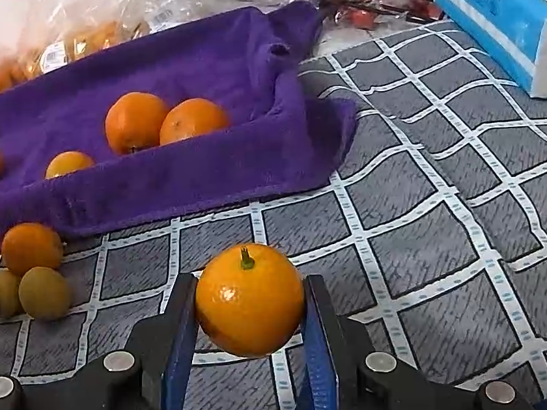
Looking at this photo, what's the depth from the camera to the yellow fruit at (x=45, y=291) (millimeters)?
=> 164 millimeters
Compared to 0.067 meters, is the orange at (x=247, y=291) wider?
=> No
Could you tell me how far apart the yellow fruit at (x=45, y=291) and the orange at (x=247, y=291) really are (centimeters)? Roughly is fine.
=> 12 centimeters
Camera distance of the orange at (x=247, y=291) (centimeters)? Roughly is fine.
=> 10 centimeters
